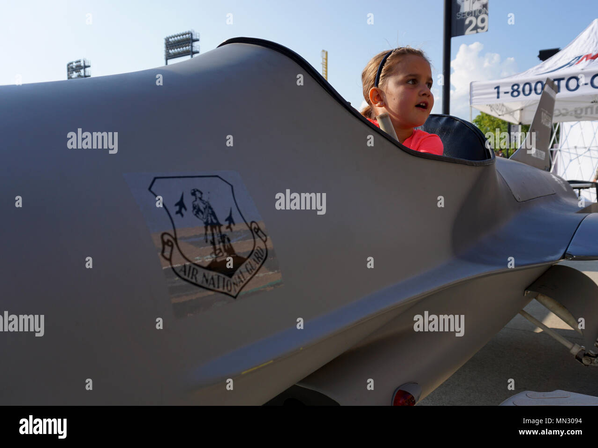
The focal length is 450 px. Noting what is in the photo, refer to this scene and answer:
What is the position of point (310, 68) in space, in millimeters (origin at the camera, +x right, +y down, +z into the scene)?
(34, -452, 1294)

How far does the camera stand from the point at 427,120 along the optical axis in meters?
3.03

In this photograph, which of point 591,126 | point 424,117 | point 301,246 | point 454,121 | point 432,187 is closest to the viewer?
point 301,246

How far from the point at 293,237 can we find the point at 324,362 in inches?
14.4

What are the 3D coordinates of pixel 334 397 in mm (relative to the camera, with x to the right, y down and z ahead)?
(98, 482, 1242)

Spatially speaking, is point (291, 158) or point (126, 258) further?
point (291, 158)

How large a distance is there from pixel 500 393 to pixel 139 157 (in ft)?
8.31

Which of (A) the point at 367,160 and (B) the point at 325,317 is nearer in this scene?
(B) the point at 325,317

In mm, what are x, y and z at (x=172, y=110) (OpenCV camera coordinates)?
(-284, -254, 1002)

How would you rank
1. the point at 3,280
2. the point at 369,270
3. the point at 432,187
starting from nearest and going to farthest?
the point at 3,280 → the point at 369,270 → the point at 432,187

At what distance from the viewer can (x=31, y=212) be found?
753 mm

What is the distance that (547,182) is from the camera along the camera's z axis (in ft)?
10.6

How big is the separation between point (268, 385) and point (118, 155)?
0.61 m

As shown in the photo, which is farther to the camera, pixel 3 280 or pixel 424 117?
pixel 424 117

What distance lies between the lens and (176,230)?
2.83ft

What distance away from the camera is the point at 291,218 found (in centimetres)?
109

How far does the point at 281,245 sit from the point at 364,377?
540 millimetres

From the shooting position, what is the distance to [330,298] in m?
1.16

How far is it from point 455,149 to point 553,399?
64.8 inches

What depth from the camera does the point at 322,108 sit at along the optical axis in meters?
1.30

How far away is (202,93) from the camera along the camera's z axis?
1085 millimetres

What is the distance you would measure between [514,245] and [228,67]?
153 cm

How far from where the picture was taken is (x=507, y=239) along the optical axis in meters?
2.09
